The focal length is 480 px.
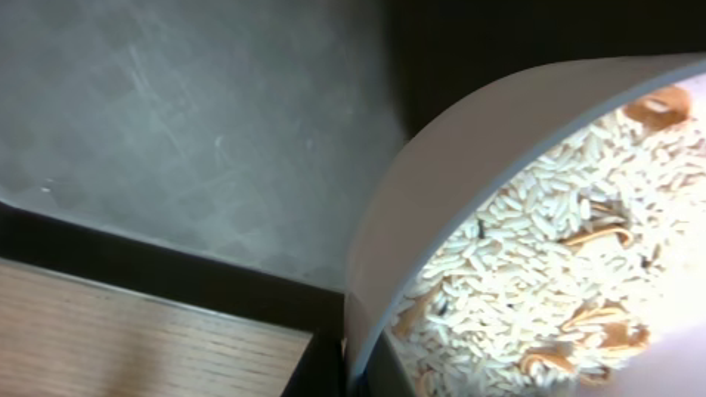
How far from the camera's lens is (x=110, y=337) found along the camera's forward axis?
201 mm

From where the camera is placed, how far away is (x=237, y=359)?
21.3 cm

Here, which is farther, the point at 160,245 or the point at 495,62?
the point at 160,245

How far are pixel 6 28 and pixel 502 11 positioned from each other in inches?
5.66

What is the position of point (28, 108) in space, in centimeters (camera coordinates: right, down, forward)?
(-10.1, -2.8, 14.4)

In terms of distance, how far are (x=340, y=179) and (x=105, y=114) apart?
0.257ft

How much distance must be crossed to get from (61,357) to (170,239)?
8.7cm

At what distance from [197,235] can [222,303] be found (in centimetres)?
2.7

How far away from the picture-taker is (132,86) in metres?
0.144

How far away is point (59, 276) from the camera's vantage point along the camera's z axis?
16.3 cm

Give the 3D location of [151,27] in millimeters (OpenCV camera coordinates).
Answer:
(-58, -50, 135)

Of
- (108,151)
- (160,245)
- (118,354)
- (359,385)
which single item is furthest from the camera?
(118,354)

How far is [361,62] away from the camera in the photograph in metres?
0.146

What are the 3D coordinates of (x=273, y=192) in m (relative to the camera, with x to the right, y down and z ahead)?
(-0.028, -0.002, 0.167)

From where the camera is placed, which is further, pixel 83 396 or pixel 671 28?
pixel 83 396

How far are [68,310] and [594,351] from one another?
193 mm

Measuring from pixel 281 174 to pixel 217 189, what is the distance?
2.3 centimetres

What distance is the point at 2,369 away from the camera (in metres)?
0.207

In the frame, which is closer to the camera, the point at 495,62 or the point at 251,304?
the point at 495,62

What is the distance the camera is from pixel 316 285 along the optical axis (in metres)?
0.189

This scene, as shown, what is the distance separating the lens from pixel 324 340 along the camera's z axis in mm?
84

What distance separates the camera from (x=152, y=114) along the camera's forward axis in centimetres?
14.9

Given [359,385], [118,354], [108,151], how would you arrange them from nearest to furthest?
[359,385]
[108,151]
[118,354]
